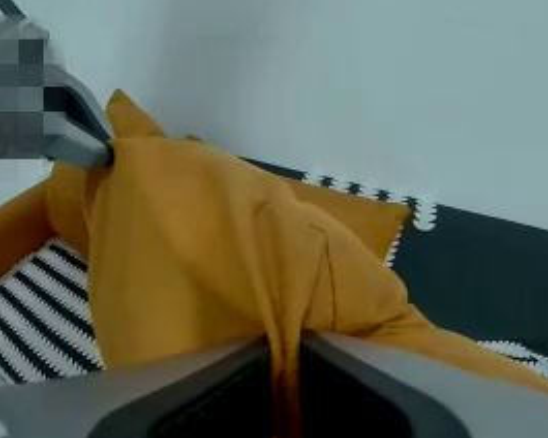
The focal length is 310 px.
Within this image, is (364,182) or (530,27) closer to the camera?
(530,27)

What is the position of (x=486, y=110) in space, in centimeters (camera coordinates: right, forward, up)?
(41.2, 50.4, 20.3)

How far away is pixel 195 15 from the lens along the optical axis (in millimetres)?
629

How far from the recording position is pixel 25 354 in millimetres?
620

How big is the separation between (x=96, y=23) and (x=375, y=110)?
2.719 ft

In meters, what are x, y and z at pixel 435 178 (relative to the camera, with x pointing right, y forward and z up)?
(0.351, 0.625, 0.083)

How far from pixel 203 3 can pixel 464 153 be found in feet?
2.182

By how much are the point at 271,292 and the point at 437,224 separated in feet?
2.012

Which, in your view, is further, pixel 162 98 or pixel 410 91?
pixel 162 98

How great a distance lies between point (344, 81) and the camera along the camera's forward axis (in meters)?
0.591

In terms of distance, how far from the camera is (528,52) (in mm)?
411

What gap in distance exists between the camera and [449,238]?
61.9cm

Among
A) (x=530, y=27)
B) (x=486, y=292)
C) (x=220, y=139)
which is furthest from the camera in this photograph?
(x=220, y=139)

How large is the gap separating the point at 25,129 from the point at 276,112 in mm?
557

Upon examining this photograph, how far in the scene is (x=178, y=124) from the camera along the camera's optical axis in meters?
0.828

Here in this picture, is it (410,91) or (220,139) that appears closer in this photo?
(410,91)

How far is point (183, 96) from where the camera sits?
769 millimetres

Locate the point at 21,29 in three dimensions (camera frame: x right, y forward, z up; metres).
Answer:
(-0.213, 0.193, 0.150)

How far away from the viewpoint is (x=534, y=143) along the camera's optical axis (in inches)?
19.39

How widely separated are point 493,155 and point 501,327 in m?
0.399

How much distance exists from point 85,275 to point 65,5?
835 mm

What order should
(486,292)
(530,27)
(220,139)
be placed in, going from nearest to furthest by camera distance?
(530,27), (486,292), (220,139)

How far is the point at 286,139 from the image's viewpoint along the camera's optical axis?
721 mm
